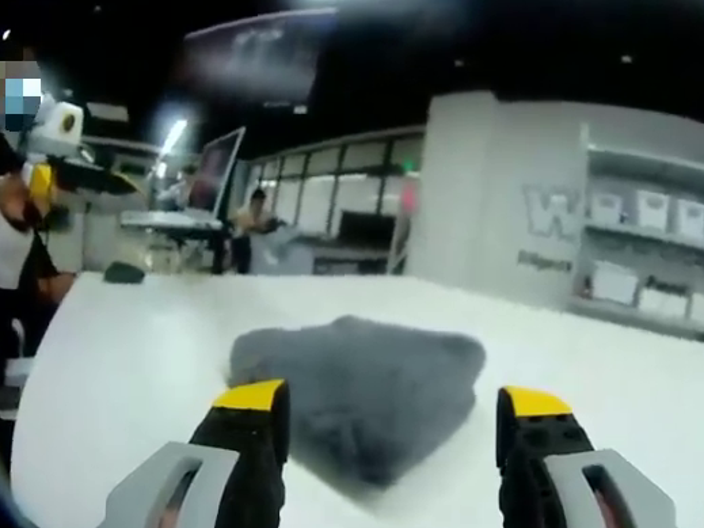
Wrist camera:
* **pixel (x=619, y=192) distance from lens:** 164.4 centimeters
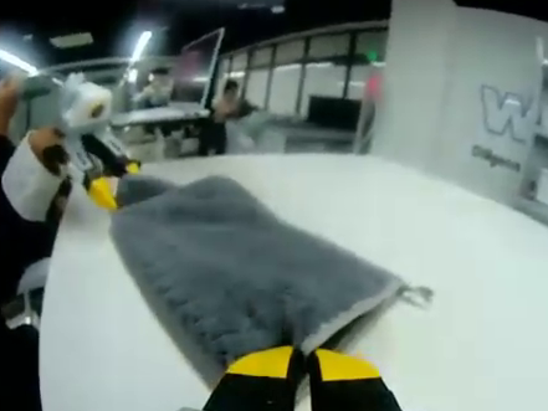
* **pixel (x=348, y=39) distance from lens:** 356.4 centimeters
